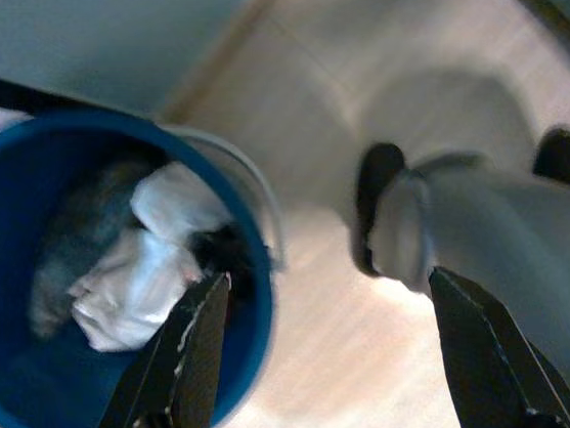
The vector from point (337, 91) to the blue bin at (30, 412) has a length of 20.0 inches.
Checking the blue bin at (30, 412) against point (440, 41), the one with less depth is the blue bin at (30, 412).
Of point (511, 42) and point (325, 402), the more distant from the viewpoint is point (325, 402).
Of point (30, 73) and point (336, 245), the one farther from the camera is point (336, 245).
